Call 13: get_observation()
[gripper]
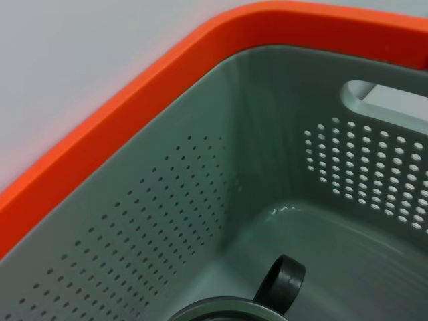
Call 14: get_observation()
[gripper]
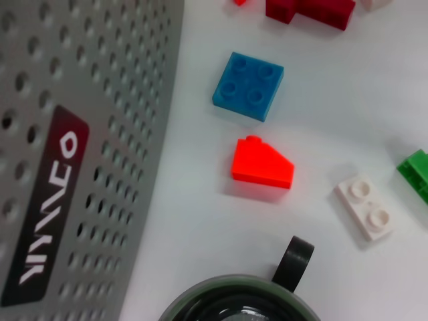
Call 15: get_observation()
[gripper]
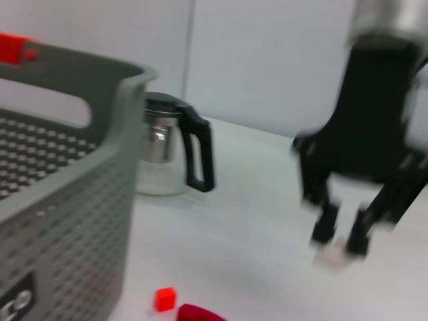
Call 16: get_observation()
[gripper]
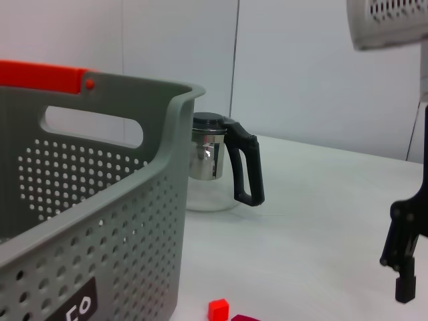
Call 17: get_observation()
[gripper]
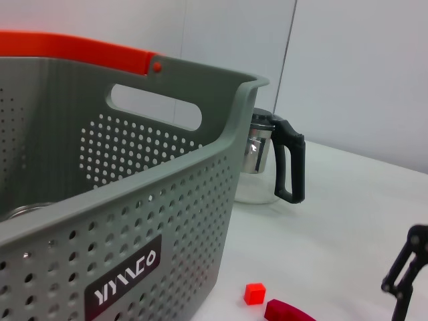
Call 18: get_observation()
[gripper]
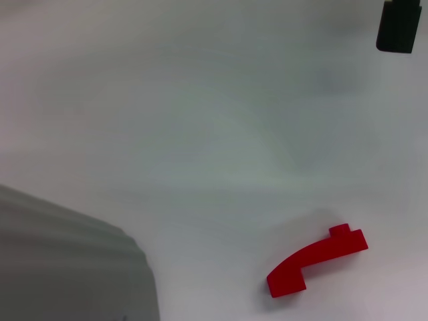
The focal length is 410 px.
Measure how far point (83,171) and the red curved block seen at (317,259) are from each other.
About 5.1 inches apart.
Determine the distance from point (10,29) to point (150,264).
~6.6 inches
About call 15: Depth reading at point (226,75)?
Around 35.9 inches.
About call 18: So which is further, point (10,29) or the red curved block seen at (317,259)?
Point (10,29), I'd say.
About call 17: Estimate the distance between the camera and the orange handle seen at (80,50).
The camera is 16.4 inches from the orange handle seen at (80,50).
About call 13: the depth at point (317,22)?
8.4 inches from the camera.
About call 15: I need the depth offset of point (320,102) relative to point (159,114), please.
Around 14.8 inches deeper.
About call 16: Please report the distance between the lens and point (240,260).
Roughly 17.6 inches.
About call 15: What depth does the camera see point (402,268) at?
Point (402,268) sits about 18.5 inches away.
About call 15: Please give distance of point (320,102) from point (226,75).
Around 8.4 inches.
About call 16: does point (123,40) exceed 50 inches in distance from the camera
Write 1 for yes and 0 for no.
0
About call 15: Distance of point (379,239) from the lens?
About 20.7 inches from the camera.
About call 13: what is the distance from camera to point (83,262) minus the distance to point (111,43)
Estimated 1.4 inches.
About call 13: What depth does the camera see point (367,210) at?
12.4 inches.
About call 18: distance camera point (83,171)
Close to 8.8 inches.
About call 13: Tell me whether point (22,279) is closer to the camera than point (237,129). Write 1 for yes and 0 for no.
1
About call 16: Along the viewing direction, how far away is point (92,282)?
Point (92,282) sits about 8.2 inches away.
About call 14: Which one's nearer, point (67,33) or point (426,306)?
Point (67,33) is in front.
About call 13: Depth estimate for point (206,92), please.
Around 9.8 inches.
